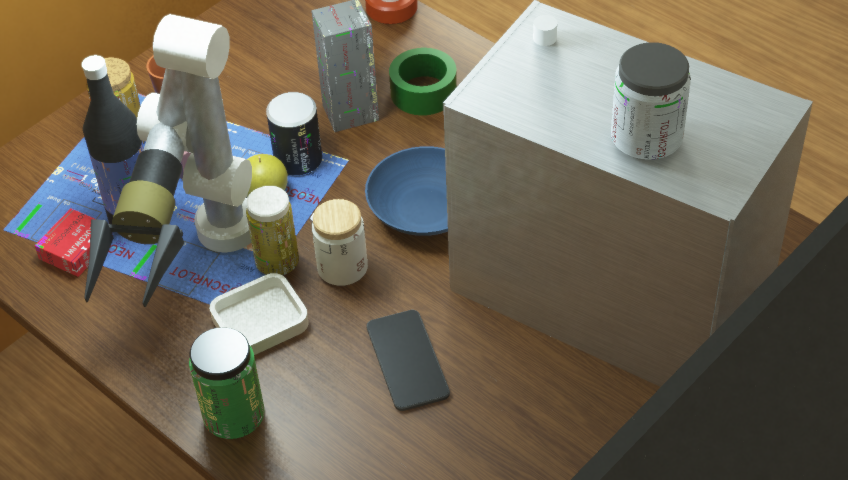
The real-world distance between the jar at (x=339, y=242) and the phone at (x=407, y=360) is approximately 0.6 ft.
Looking through the camera, the jar at (x=339, y=242) is about 6.7 ft away.
Looking through the camera, the phone at (x=407, y=360) is about 6.6 ft away.
A straight line from the surface at (x=804, y=185) to the surface at (x=431, y=202) would be 3.8 ft long.
The z-distance from the camera to the surface at (x=293, y=305) is 6.9 ft.
The surface at (x=299, y=313) is at a depth of 6.8 ft.
Checking the surface at (x=233, y=254) against the surface at (x=810, y=60), the one with less depth is the surface at (x=233, y=254).
From the lens, the surface at (x=238, y=95) is about 7.8 ft away.
